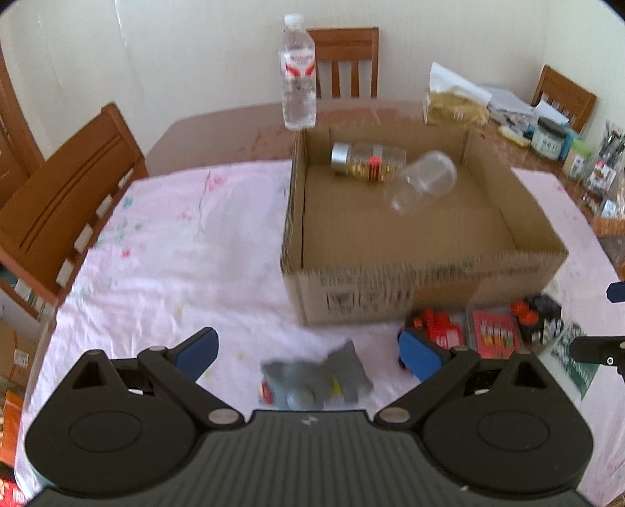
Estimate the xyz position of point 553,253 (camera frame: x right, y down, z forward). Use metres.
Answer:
(0.203, -0.007, 0.178)

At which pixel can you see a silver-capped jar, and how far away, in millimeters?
[367,160], 328 millimeters

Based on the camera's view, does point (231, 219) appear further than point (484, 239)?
Yes

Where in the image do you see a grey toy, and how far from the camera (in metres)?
(316, 376), 0.176 metres

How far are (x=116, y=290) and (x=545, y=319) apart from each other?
1.426 ft

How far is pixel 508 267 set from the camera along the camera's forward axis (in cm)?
18.8

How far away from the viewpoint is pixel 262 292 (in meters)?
0.274

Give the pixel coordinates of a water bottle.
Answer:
(298,72)

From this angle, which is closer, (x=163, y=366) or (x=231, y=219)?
(x=163, y=366)

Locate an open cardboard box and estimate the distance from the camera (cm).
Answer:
(425, 268), 18.7 cm

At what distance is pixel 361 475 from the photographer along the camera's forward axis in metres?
0.042

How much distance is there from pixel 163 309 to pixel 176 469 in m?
0.255

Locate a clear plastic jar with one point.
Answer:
(423, 183)

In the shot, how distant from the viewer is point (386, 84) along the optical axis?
110.3 centimetres

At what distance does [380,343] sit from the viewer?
234 mm

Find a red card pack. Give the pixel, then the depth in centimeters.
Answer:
(494,332), 20.4 centimeters

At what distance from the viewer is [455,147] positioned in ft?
1.184

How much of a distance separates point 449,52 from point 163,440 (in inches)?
58.47

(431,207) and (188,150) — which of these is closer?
(431,207)

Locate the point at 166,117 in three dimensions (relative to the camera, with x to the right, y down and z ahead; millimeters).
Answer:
(-699, -709, 1172)

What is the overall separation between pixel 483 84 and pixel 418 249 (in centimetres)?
136.4

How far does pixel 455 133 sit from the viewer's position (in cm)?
34.4

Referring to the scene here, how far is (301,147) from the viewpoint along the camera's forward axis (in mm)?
335
